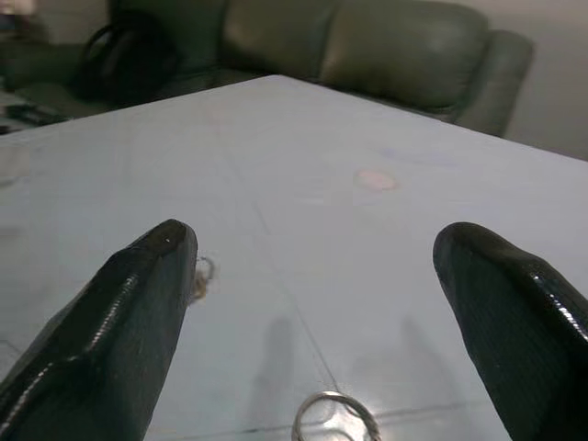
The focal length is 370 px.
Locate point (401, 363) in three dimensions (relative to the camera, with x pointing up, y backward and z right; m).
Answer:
(-0.085, -0.215, 0.064)

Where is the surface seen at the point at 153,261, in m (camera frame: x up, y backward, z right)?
(-0.009, -0.073, -0.027)

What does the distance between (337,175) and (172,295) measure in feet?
1.23

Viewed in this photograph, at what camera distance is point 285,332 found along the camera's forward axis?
22.6 centimetres

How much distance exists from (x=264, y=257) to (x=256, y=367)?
98 millimetres

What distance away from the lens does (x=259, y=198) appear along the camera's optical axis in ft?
1.20

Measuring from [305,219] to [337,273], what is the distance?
0.08m

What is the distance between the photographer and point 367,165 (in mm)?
479

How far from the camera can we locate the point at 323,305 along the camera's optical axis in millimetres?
250

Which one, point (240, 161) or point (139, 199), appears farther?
point (240, 161)

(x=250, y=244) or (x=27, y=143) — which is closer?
(x=250, y=244)

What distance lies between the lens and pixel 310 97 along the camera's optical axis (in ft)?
2.79

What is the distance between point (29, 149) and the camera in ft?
1.31

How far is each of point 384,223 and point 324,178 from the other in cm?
10.2

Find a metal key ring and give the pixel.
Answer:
(333, 415)

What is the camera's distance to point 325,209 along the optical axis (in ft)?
1.20

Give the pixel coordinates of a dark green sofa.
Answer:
[367,54]

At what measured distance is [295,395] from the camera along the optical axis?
0.627ft

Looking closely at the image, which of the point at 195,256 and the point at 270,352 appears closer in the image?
the point at 195,256
